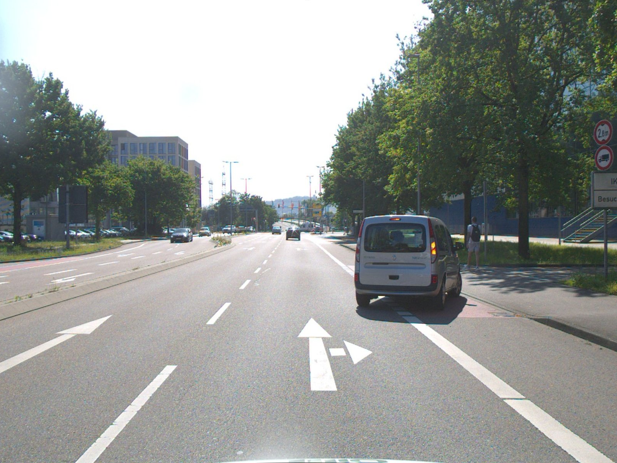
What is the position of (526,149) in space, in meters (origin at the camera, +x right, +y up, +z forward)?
(10.08, 3.60, 28.90)

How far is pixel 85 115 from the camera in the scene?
48517 mm

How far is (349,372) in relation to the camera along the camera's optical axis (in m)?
6.67

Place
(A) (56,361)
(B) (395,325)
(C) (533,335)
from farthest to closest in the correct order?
1. (B) (395,325)
2. (C) (533,335)
3. (A) (56,361)

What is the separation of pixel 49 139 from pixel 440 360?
44110 mm

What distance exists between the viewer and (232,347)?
26.6 ft

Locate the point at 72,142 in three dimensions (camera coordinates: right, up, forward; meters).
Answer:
(-18.01, 6.46, 47.40)

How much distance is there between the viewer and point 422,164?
30811 millimetres

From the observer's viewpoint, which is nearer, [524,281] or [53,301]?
[53,301]

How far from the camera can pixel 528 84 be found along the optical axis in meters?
25.7

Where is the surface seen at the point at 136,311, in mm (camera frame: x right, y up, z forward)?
(-3114, -1389, 11282)

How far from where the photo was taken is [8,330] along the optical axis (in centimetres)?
910

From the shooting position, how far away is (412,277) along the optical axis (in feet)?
38.5

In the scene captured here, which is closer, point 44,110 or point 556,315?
point 556,315

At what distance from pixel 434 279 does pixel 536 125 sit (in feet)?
75.3

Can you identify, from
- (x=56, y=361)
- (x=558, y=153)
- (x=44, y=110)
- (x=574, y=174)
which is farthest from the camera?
(x=44, y=110)

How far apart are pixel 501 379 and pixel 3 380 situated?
4.99 m

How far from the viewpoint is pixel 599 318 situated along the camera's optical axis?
10.0m

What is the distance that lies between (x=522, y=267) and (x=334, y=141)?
171 feet

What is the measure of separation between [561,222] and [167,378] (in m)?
57.3

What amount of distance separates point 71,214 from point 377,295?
3982 cm

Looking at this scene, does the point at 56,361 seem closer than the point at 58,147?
Yes

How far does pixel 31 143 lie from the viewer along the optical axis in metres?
45.3
